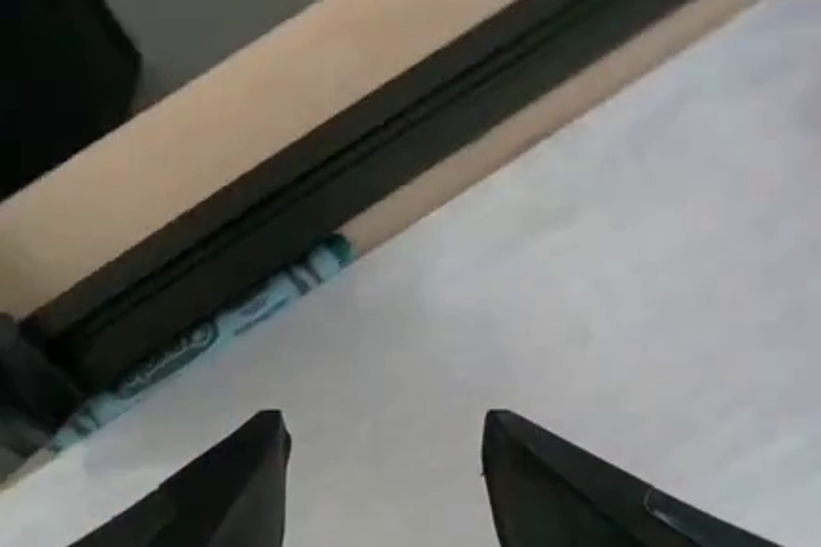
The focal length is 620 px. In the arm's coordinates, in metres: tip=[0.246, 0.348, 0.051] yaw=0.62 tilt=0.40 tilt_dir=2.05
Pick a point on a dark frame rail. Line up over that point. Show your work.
Dark frame rail: at (343, 169)
Where the gripper would land: (359, 418)
Gap right in the picture ≈ -0.005 m
Gap up in the picture ≈ 0.056 m
Picture right, in the arm's axes = (cos(yaw), sin(yaw)) = (cos(0.62), sin(0.62)) = (0.814, 0.581)
Picture up, in the arm's axes = (-sin(yaw), cos(yaw)) = (-0.581, 0.814)
Move = gap right * picture right + gap up * picture up = -0.005 * (0.814, 0.581) + 0.056 * (-0.581, 0.814) = (-0.037, 0.043) m
New position = tip + move = (0.246, 0.348) + (-0.037, 0.043) = (0.209, 0.391) m
Length of the move = sqrt((-0.037)^2 + 0.043^2) = 0.057 m
Already lined up (within 0.02 m)? 0.057 >= 0.02, so no
